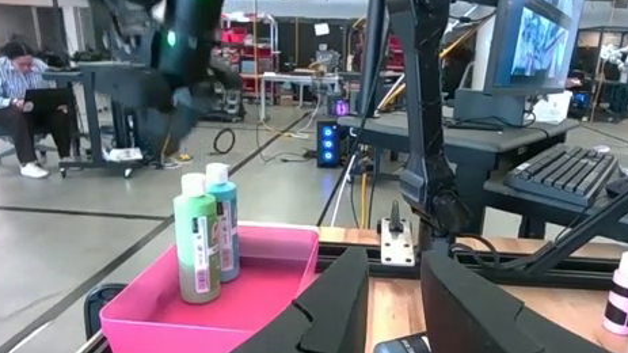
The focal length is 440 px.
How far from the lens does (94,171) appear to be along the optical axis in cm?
398.7

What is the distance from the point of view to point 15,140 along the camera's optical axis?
3773mm

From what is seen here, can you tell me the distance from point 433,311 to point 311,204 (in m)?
3.237

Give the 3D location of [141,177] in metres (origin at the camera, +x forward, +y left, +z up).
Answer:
(3.897, 1.460, -0.008)

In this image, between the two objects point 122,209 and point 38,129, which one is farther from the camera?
point 38,129

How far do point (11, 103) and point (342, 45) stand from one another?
3113mm

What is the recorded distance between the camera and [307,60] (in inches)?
200.22

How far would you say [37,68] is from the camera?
3.811 meters

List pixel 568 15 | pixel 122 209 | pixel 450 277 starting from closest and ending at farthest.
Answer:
pixel 450 277 < pixel 568 15 < pixel 122 209

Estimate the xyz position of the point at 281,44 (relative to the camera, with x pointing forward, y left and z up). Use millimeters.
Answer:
(5095, 358, 1502)

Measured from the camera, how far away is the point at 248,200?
3.397 metres

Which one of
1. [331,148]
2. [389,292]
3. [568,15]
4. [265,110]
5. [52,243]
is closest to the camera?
[389,292]

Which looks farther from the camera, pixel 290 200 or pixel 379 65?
pixel 290 200

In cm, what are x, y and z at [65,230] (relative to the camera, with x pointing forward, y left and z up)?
(284.8, 152.9, -33.4)

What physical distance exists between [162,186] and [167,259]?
3264 mm

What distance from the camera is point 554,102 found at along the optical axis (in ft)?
3.910

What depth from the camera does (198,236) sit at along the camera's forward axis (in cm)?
54.7

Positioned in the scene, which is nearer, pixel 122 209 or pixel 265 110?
pixel 122 209

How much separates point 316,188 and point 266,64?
2097mm

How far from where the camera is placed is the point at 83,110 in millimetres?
3944

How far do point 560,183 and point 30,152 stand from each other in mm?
4078

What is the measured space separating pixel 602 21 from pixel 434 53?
516.5 centimetres

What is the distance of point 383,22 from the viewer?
1.104 meters
